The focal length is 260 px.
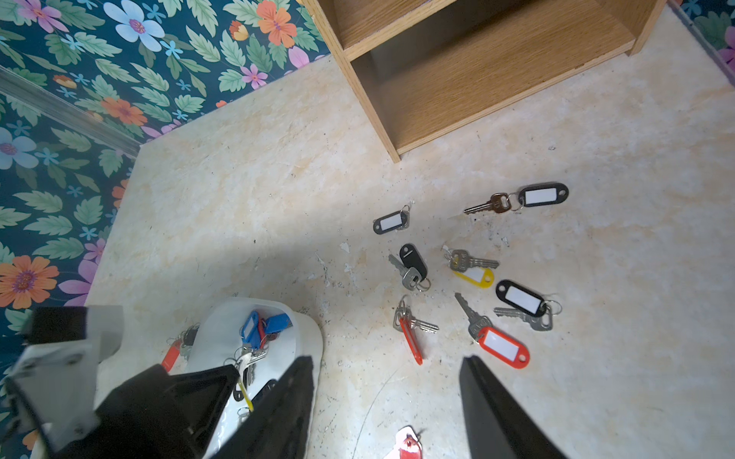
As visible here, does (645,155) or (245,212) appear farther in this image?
(245,212)

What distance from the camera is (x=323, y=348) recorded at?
0.33m

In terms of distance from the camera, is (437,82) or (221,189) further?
(221,189)

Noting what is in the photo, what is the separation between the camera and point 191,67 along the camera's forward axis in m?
0.56

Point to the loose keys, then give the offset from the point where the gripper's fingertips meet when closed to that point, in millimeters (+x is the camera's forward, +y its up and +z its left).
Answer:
(473,274), offset (196, -3, -106)

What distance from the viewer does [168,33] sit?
0.51 m

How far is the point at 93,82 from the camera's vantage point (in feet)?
1.91

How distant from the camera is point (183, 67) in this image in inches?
22.17

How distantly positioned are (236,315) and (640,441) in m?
0.43

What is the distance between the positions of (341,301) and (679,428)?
1.052ft

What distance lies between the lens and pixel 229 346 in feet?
1.15

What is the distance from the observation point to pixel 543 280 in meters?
0.27

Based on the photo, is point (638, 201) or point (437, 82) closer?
point (638, 201)

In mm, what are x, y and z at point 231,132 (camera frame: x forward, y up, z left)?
(586, 195, 337)

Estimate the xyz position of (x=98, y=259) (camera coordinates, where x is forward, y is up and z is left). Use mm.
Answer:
(641, -82, 700)

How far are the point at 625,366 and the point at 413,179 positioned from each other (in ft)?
0.91

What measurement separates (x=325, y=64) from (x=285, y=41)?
9.2 cm

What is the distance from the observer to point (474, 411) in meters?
0.08
